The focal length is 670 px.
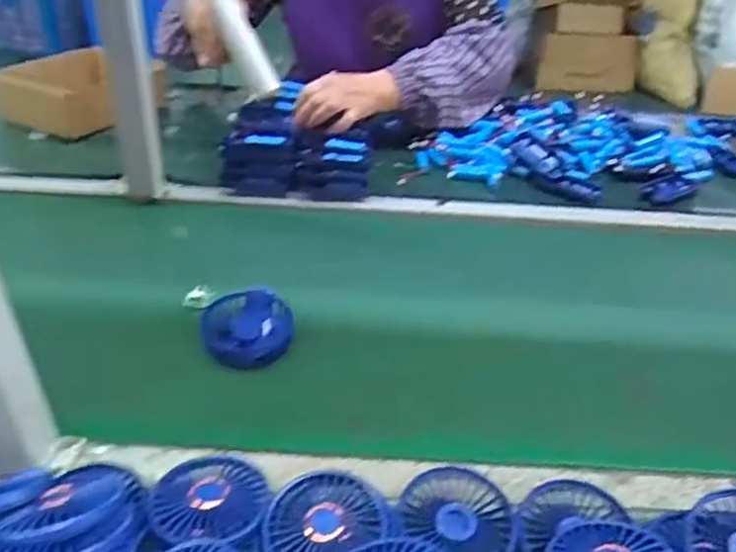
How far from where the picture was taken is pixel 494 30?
962mm

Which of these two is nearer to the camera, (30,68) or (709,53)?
(30,68)

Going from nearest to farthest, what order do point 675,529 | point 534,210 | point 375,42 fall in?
point 675,529
point 534,210
point 375,42

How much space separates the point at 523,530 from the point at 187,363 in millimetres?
410

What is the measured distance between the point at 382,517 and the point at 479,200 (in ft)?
1.715

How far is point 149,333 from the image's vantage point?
73.2 cm

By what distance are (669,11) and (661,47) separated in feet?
0.465

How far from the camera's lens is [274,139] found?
0.853 meters

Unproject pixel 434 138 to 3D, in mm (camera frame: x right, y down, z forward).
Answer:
(98, -202, 982)

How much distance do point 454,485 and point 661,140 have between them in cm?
67.6

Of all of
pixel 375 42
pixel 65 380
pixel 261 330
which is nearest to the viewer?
pixel 261 330

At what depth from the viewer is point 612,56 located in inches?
101.75

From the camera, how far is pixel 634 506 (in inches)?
20.43

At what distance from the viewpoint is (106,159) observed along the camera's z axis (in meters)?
1.001

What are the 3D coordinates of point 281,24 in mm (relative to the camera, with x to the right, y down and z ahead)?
(-146, -424, 1132)

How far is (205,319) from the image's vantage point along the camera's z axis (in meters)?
0.642

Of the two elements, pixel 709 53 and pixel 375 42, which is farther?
pixel 709 53

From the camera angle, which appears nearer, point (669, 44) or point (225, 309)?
point (225, 309)

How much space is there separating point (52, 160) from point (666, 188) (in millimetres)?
886

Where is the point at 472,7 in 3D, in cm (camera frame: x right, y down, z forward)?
(15.4, -39.6, 98.7)

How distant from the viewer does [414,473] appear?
1.750 feet

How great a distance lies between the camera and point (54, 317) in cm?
70.8

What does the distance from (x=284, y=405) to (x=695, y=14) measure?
93.36 inches
